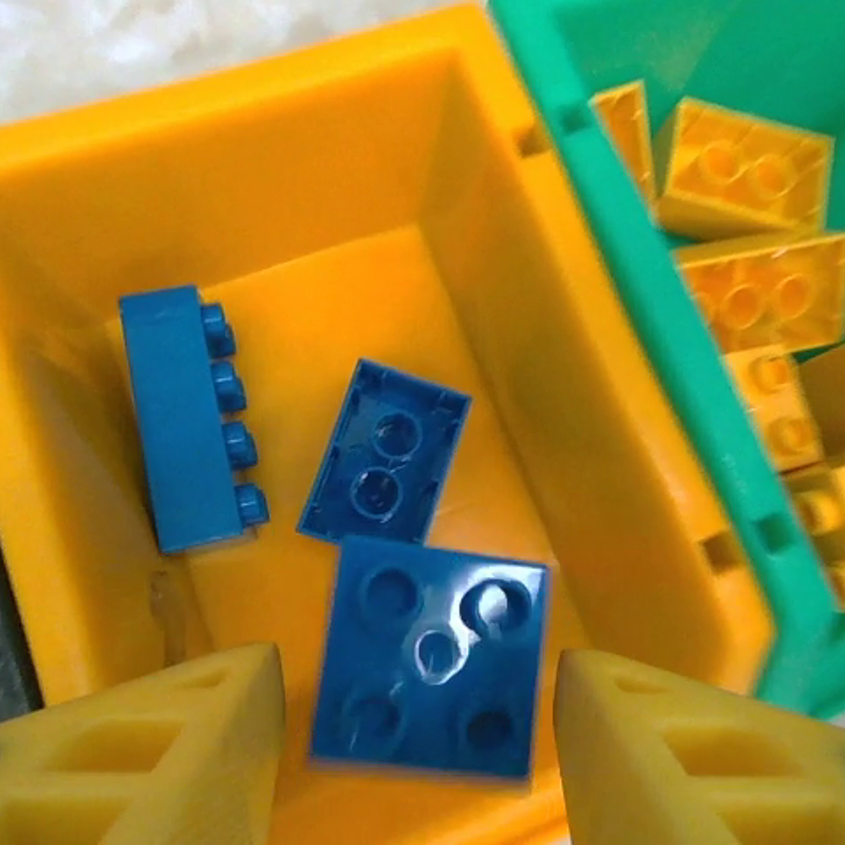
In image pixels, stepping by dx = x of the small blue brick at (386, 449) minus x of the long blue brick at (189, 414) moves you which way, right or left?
Right
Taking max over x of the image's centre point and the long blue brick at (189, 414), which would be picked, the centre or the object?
The centre
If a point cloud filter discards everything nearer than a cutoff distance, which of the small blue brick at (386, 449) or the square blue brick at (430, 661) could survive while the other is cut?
The small blue brick
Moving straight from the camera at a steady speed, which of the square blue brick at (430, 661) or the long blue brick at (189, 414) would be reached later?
The long blue brick
